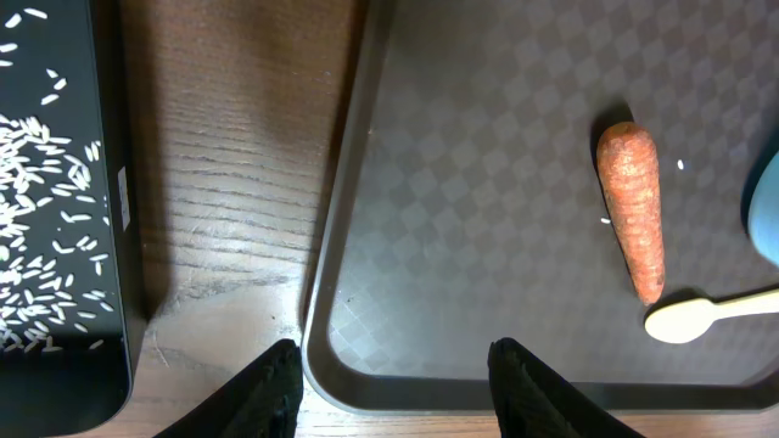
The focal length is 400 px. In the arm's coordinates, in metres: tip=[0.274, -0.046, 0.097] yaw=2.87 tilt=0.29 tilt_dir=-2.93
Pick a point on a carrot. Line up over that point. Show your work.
Carrot: pixel (628, 174)
Where the gripper would land: (336, 223)
Gap right in the picture ~ 0.141 m
Gap up in the picture ~ 0.024 m
Picture right, in the arm's axes = (cos(yaw), sin(yaw)) = (cos(2.87), sin(2.87)) = (-0.963, 0.268)
Picture up, in the arm's axes = (-sin(yaw), cos(yaw)) = (-0.268, -0.963)
Move = gap right * picture right + gap up * picture up = 0.141 * (-0.963, 0.268) + 0.024 * (-0.268, -0.963) = (-0.142, 0.015) m
Goal = tip + move = (0.274, -0.046) + (-0.142, 0.015) = (0.132, -0.031) m
Length of the move = sqrt((-0.142)**2 + 0.015**2) = 0.143 m
Lined up before the move (within 0.02 m)? 0.143 >= 0.02, so no
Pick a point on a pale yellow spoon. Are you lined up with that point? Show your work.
Pale yellow spoon: pixel (677, 323)
Where the gripper would land: (336, 223)
Gap right in the picture ~ 0.228 m
Gap up in the picture ~ -0.087 m
Picture right, in the arm's axes = (cos(yaw), sin(yaw)) = (cos(2.87), sin(2.87)) = (-0.963, 0.268)
Picture up, in the arm's axes = (-sin(yaw), cos(yaw)) = (-0.268, -0.963)
Move = gap right * picture right + gap up * picture up = 0.228 * (-0.963, 0.268) + (-0.087) * (-0.268, -0.963) = (-0.196, 0.145) m
Goal = tip + move = (0.274, -0.046) + (-0.196, 0.145) = (0.078, 0.099) m
Length of the move = sqrt((-0.196)**2 + 0.145**2) = 0.244 m
Lined up (within 0.02 m)? 0.244 >= 0.02, so no
